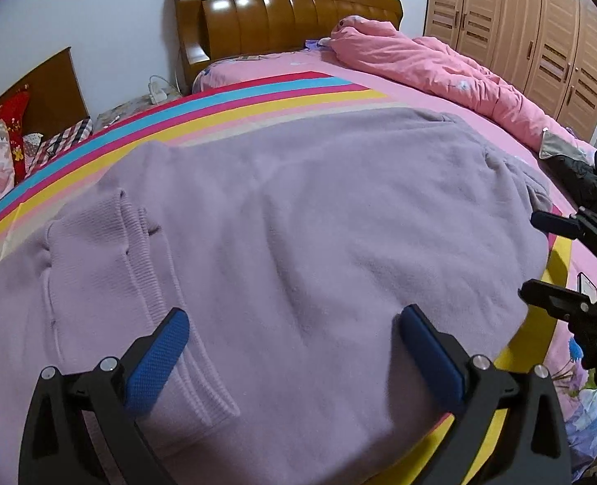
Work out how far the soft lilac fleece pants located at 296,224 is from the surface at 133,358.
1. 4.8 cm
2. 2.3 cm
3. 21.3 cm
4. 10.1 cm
4. 10.1 cm
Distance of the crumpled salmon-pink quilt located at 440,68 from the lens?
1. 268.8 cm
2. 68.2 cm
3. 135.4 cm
2. 68.2 cm
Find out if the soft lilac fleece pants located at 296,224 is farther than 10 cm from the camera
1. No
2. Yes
2. Yes
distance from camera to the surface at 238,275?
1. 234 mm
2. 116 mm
2. 116 mm
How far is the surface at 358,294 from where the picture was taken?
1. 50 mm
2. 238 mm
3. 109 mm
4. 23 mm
3. 109 mm
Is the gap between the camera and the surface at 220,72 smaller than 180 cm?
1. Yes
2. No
1. Yes
